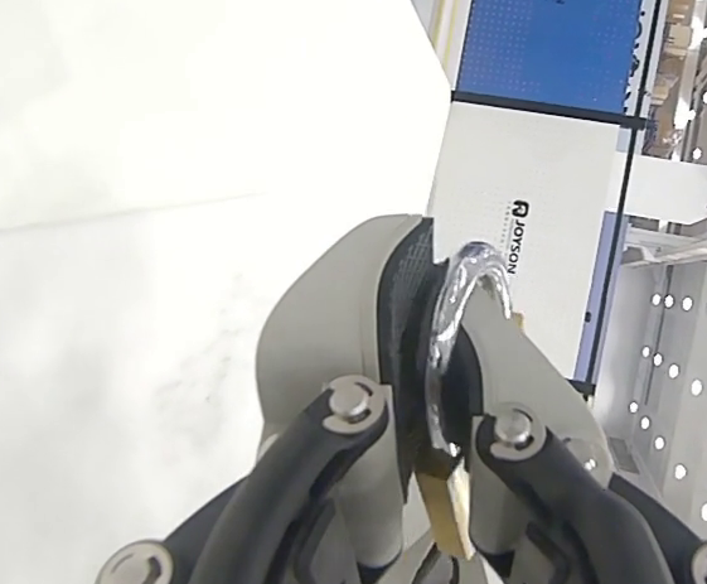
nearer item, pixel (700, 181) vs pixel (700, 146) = pixel (700, 181)
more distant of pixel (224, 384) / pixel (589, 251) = pixel (589, 251)
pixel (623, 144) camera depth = 297 centimetres
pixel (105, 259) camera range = 24 centimetres
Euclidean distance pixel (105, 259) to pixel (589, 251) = 313 centimetres
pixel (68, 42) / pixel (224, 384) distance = 20 centimetres
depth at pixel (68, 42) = 20 centimetres
